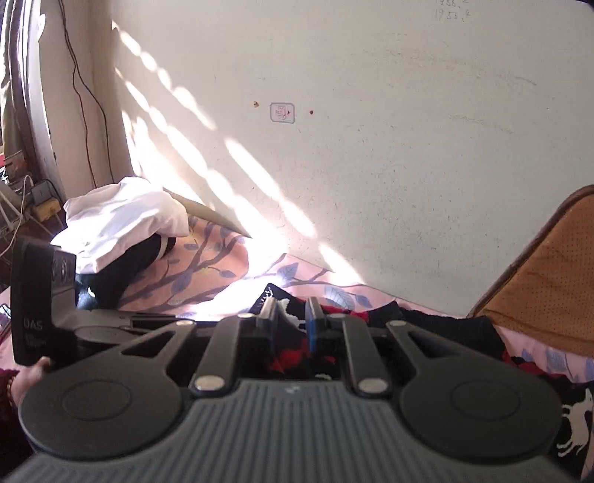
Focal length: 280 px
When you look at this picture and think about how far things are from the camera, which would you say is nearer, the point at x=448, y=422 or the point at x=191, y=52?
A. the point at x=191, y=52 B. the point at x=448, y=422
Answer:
B
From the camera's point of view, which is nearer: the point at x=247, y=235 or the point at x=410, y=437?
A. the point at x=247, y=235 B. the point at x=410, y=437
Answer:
B
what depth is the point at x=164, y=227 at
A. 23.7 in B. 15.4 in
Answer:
B
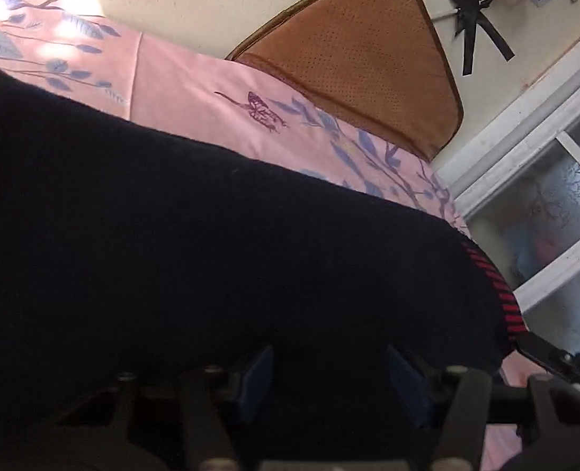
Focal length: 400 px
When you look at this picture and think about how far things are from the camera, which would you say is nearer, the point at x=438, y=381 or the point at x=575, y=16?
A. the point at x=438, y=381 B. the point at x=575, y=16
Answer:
A
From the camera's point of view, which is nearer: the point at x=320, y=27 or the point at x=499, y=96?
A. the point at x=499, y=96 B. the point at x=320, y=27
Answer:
B
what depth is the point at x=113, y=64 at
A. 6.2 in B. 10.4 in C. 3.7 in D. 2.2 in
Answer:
B
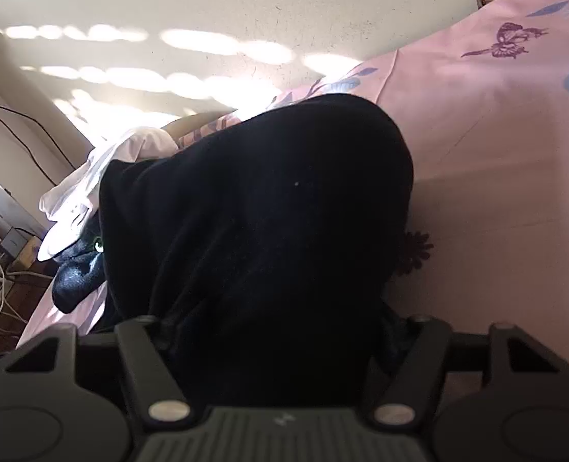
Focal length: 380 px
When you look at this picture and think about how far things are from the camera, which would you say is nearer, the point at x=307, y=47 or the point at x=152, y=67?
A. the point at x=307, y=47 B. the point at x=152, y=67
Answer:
A
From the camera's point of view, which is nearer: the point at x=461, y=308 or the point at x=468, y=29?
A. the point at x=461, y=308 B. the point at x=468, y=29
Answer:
A
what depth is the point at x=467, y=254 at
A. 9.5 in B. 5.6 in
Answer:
B
